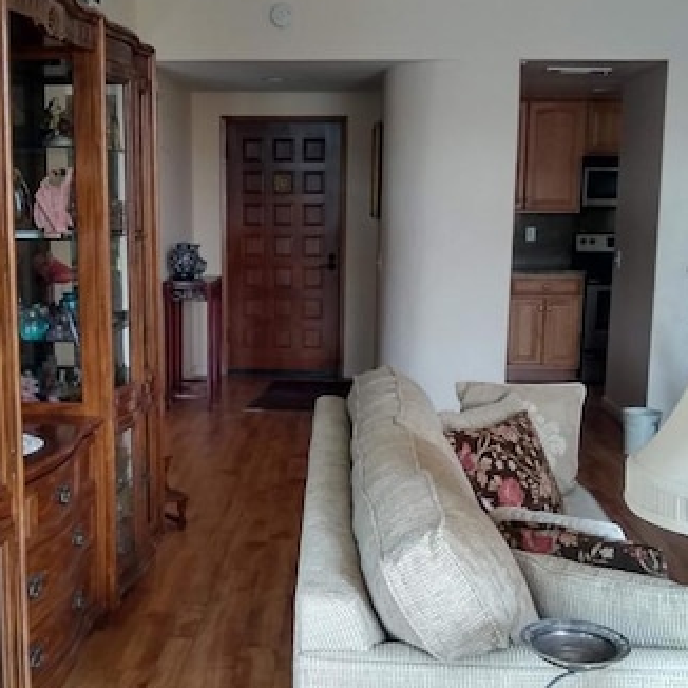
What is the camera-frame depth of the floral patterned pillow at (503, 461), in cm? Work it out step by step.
Opposite edges: (514, 412), (553, 512)
Actual size across the line of sight ≈ 31.8 cm
Apparent size = √((553 − 514)² + (512 − 412)²) = 107 px
Focal length ≈ 1040 px
Distance = focal length × actual size ÷ apparent size = 1040 × 31.8 ÷ 107 = 309.1 cm
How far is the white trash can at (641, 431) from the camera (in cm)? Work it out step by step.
Opposite edges: (630, 406), (630, 455)
Actual size across the line of sight ≈ 26.7 cm
Apparent size = 455 − 406 = 49 px
Distance = focal length × actual size ÷ apparent size = 1040 × 26.7 ÷ 49 = 566.7 cm
